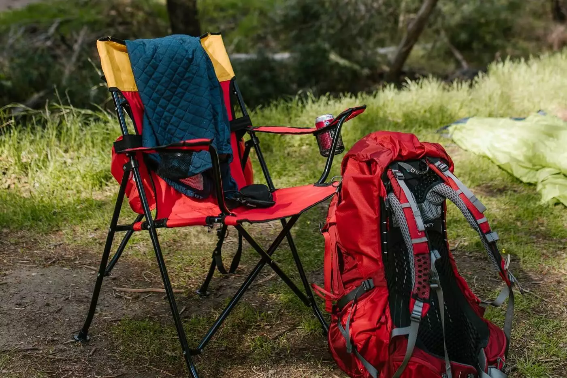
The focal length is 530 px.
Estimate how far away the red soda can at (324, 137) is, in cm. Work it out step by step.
Endpoints: (325, 114), (324, 155)
Physical size ≈ 18.4 cm
Size in pixels = sqrt((325 - 324)^2 + (155 - 114)^2) = 41 px
Distance from the camera = focal length * physical size / size in pixels = 530 * 18.4 / 41 = 237.9 cm
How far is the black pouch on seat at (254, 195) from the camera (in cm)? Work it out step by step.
Endpoints: (239, 196), (273, 196)
Physical size ≈ 14.1 cm
Size in pixels = 273 - 239 = 34 px
Distance from the camera = focal length * physical size / size in pixels = 530 * 14.1 / 34 = 219.8 cm
